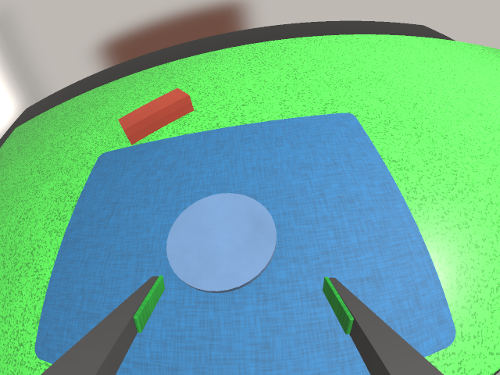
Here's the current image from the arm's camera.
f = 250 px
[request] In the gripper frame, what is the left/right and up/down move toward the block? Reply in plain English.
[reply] Relative to where the gripper currently aims, the block lies 11.3 cm left and 10.1 cm up.
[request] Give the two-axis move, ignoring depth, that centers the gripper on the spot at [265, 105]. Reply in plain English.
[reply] The planar move that aligns the end effector with the spot at [265, 105] is 2.7 cm right and 11.1 cm up.
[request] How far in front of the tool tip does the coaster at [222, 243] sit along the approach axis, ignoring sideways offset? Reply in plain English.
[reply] The approach depth from the fingertips to the coaster is about 8.3 cm.
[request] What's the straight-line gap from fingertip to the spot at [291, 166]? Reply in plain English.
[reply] Measured from the fingertips, the spot at [291, 166] is 15.0 cm away.
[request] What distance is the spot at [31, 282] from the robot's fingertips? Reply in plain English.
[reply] Straight-line range from the fingertips to the spot at [31, 282]: 24.0 cm.
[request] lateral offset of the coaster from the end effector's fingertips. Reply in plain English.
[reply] Relative to the jaws, the side-to-side position of the coaster is 1.6 cm left.
